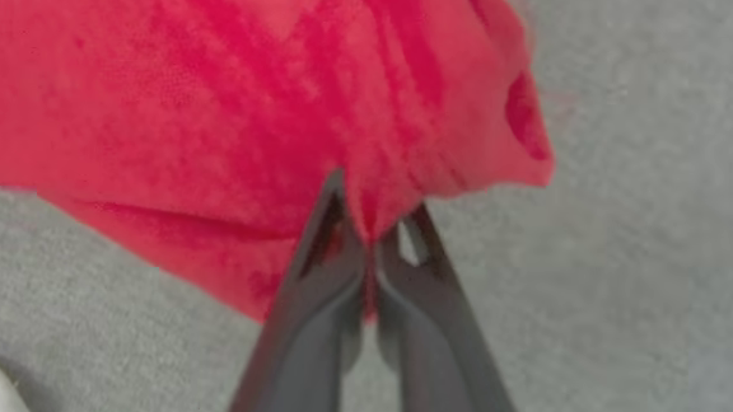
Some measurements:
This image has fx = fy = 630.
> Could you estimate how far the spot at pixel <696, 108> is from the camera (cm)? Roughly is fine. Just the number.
19
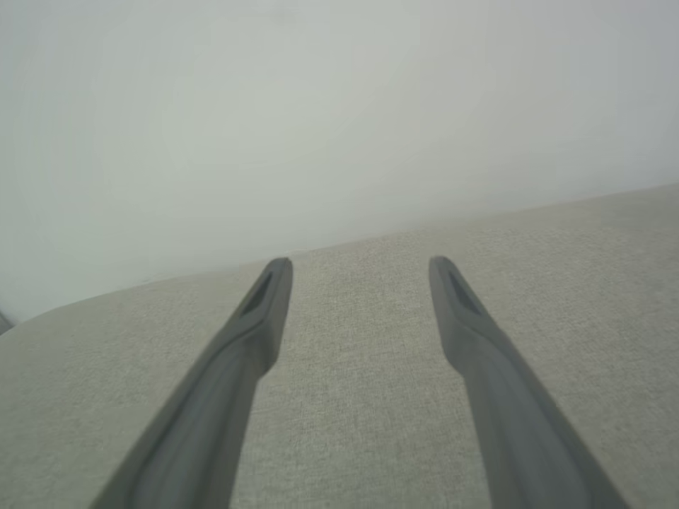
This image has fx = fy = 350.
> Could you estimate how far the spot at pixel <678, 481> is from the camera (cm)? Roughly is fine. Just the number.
14
